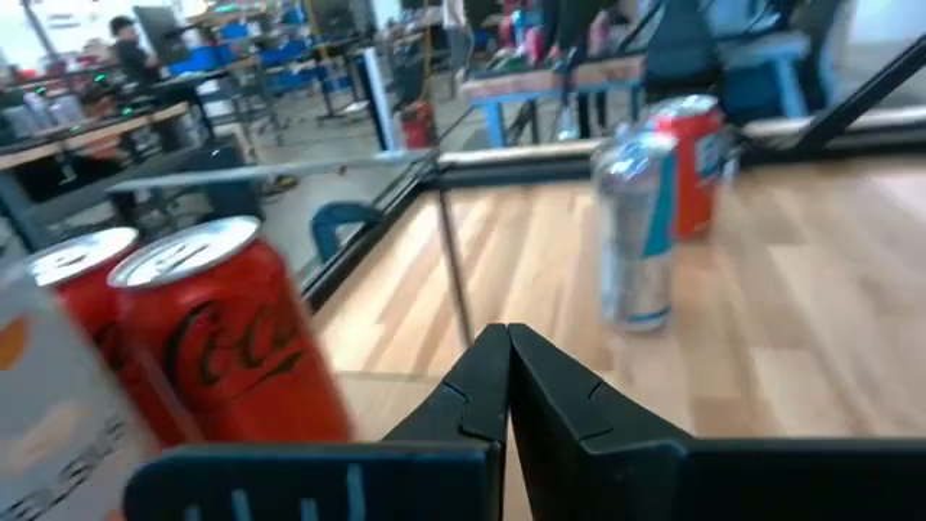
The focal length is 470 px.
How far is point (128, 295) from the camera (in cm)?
16.5
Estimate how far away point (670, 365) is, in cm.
31.3
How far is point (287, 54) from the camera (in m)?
4.83
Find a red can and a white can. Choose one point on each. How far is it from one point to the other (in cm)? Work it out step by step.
Red can: pixel (686, 116), depth ~ 39.9 cm
White can: pixel (75, 442), depth ~ 12.2 cm
Offset in the image plane ~ 33.9 cm
Depth offset = 39.9 - 12.2 = 27.7 cm
Distance = sqrt(offset in the image plane**2 + depth offset**2) = sqrt(33.9**2 + 27.7**2) = 43.8 cm
